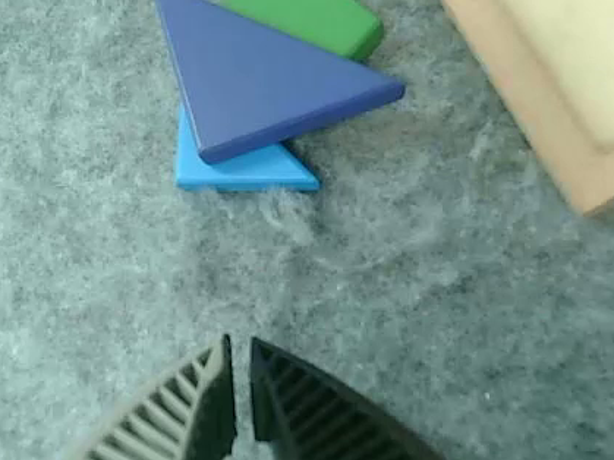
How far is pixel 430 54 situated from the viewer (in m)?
0.156

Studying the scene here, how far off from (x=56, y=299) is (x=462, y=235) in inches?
3.82

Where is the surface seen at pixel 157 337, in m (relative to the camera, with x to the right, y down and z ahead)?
(-0.035, 0.025, 0.155)

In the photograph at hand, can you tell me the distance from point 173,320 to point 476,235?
7.2cm

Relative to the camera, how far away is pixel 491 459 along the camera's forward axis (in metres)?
0.139

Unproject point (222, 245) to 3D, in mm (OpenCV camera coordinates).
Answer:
(-20, 4, 157)

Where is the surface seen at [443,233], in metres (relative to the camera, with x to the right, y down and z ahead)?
(0.030, 0.001, 0.149)

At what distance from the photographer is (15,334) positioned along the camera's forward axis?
0.159 metres

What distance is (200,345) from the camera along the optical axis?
152 millimetres

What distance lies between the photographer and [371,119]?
155 mm

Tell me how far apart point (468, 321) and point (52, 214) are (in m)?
0.103

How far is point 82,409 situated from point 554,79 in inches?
5.12

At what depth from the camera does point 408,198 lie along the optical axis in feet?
0.496

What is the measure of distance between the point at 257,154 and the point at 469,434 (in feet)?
0.246

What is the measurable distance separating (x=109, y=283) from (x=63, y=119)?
45mm

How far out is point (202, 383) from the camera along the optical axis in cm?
11.1

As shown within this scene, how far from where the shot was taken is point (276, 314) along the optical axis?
151 millimetres

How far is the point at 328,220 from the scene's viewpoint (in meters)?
0.153
